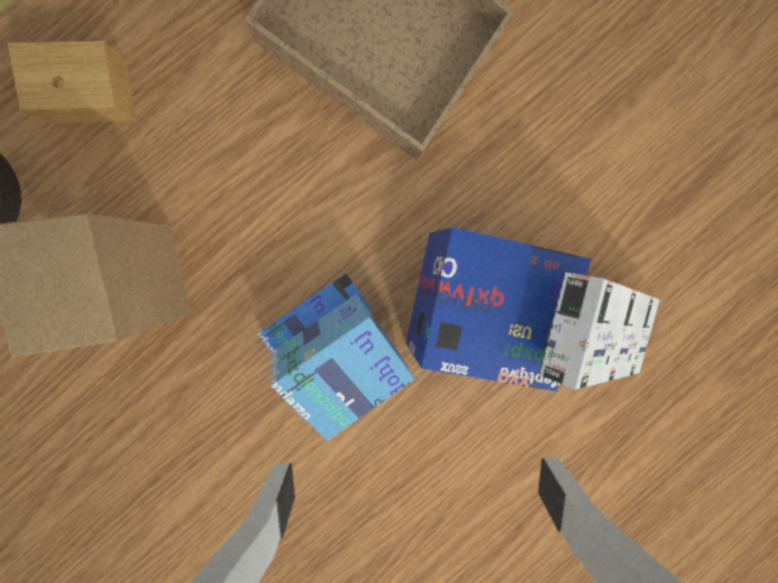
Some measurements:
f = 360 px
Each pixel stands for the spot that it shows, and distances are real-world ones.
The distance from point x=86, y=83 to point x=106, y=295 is 166 millimetres.
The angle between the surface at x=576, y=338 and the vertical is 36°.
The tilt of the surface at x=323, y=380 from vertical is 72°.
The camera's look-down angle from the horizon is 81°.
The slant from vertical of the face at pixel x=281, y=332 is 90°.
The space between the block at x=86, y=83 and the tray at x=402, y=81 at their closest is 99 millimetres.
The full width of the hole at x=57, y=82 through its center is 8 millimetres.
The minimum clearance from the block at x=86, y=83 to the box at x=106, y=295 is 85 millimetres.
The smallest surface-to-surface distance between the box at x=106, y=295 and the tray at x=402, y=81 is 162 millimetres.
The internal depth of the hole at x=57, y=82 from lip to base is 5 millimetres.
